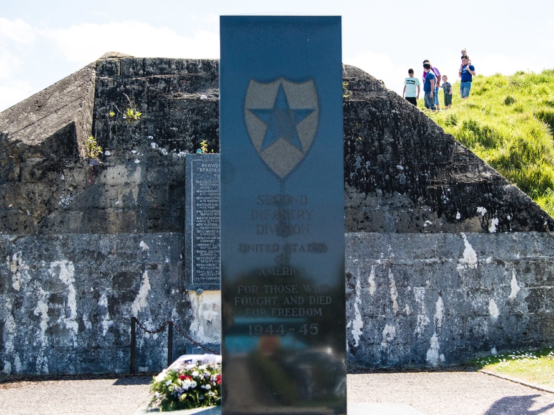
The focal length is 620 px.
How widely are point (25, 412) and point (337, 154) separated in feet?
14.7

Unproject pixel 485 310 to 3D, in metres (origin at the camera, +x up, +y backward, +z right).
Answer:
(-1.51, -8.98, 3.06)

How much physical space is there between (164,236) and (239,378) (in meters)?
4.25

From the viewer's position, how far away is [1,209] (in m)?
8.81

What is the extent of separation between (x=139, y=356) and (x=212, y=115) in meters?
3.70

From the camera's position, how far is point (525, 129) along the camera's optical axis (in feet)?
39.5

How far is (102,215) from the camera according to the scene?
889 cm

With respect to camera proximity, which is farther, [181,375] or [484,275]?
[484,275]

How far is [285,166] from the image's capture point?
5.16 metres

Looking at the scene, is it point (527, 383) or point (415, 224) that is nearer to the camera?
point (527, 383)

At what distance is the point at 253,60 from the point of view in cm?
523

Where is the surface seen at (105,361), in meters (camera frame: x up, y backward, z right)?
(-2.16, -8.64, -2.40)

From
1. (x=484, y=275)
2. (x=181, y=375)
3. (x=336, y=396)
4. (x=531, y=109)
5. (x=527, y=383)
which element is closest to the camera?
(x=336, y=396)

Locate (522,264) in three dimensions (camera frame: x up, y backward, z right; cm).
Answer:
(-85, -909, 365)

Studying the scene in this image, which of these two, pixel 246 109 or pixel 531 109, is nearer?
pixel 246 109

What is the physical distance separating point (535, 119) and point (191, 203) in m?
7.93

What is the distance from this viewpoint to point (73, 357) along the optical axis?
28.3 feet

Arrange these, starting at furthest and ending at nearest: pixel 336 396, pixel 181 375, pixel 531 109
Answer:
pixel 531 109, pixel 181 375, pixel 336 396

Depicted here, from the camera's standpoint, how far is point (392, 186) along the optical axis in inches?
361

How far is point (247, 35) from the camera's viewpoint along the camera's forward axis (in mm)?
5235

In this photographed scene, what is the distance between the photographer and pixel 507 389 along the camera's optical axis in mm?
7501

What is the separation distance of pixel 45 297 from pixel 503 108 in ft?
33.7

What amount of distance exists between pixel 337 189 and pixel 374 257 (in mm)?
3993
